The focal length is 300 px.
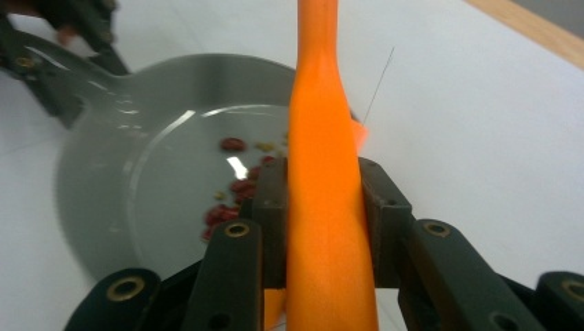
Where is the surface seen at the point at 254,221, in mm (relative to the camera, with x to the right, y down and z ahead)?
(-10, 14, 77)

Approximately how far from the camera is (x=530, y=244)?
18.2cm

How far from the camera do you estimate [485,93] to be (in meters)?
0.256

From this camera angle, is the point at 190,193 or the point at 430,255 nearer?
the point at 430,255

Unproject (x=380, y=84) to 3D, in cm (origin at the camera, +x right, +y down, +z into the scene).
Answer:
(7.6, -6.8, 25.5)

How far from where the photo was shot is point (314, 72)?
12.3 centimetres

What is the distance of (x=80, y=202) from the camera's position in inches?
6.90

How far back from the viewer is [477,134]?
230 mm

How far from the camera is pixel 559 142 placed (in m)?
0.229

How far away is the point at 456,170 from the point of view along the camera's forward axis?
0.210m

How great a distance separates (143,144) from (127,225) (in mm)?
61

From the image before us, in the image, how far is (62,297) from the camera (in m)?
0.155

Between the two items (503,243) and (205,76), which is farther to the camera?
(205,76)

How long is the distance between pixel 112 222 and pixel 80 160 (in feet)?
0.142

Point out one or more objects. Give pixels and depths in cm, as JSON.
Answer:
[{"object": "pan floor", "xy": [165, 207], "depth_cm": 18.5}, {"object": "orange handle", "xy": [324, 181], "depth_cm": 8.9}]

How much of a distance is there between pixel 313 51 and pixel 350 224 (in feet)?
0.251

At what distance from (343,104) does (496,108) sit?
0.201 metres

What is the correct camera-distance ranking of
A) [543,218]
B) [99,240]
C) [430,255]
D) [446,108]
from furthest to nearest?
[446,108] > [543,218] > [99,240] > [430,255]
